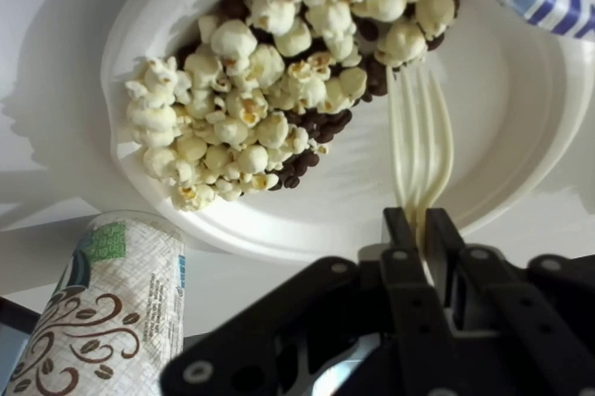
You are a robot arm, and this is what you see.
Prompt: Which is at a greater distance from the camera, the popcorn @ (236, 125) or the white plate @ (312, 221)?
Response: The white plate

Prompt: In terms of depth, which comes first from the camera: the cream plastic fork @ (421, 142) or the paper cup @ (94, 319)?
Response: The cream plastic fork

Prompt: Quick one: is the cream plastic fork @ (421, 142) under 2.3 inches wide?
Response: Yes

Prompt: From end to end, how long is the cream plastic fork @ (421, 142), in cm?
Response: 6 centimetres

